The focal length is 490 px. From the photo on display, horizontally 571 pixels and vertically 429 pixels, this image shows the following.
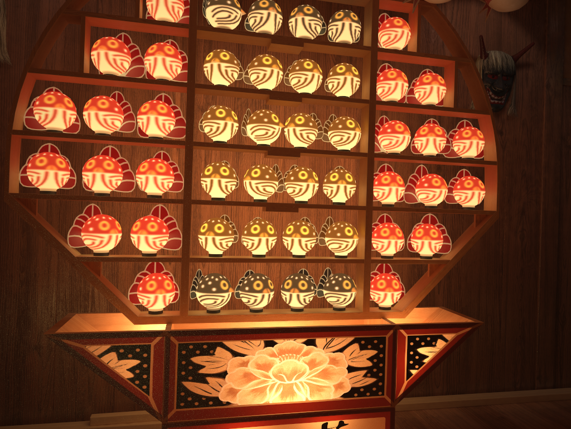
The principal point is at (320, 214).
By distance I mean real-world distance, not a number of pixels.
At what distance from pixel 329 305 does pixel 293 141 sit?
1.03 metres

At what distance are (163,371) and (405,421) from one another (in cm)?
137

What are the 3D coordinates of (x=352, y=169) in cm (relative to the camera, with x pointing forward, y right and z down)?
(268, 18, -24)

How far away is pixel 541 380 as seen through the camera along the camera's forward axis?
298 centimetres

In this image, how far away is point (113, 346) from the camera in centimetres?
169

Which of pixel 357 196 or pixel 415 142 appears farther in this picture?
pixel 357 196

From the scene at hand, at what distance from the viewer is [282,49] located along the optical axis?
79.3 inches

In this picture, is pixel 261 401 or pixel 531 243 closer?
pixel 261 401

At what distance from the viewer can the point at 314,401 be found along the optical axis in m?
1.86

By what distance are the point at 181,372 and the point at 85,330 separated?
0.44 m

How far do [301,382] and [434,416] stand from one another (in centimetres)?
109

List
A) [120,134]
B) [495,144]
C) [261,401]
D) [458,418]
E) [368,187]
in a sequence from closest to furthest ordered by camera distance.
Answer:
[261,401] < [368,187] < [495,144] < [120,134] < [458,418]

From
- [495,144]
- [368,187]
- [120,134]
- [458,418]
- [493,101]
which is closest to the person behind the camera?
[368,187]

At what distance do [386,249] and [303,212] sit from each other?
675mm

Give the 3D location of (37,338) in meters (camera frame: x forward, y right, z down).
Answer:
(2.30, -1.32, 0.58)

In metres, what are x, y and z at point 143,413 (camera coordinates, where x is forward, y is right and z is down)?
(2.33, -0.84, 0.94)

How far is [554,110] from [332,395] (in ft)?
7.23

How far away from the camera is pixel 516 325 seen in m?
2.95

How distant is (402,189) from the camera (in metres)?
2.09

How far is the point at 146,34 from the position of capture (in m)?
2.42

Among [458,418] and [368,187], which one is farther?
[458,418]

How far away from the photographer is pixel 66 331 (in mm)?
1738

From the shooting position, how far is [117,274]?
7.84 ft
